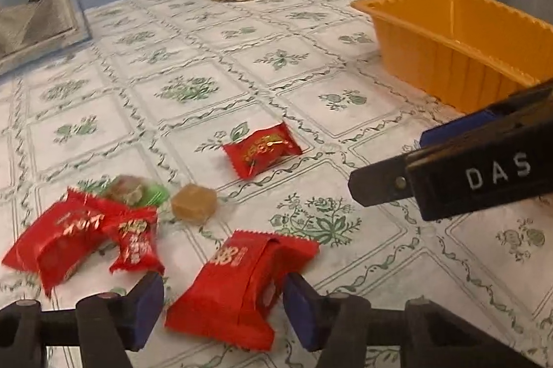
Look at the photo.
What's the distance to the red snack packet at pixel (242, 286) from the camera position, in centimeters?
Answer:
around 14.2 cm
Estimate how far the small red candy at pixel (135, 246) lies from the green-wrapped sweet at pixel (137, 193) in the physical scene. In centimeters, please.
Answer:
around 4.4 cm
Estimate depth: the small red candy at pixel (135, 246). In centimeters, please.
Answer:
around 17.7 cm
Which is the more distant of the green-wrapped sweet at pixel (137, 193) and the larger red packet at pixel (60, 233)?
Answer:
the green-wrapped sweet
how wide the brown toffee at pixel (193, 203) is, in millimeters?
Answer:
around 26 mm
